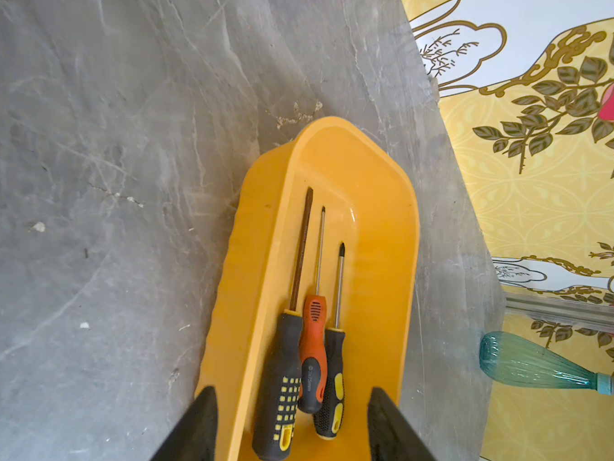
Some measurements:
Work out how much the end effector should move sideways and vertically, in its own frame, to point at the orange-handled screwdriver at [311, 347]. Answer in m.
0.019 m right, 0.106 m down

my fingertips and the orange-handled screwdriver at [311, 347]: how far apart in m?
0.164 m

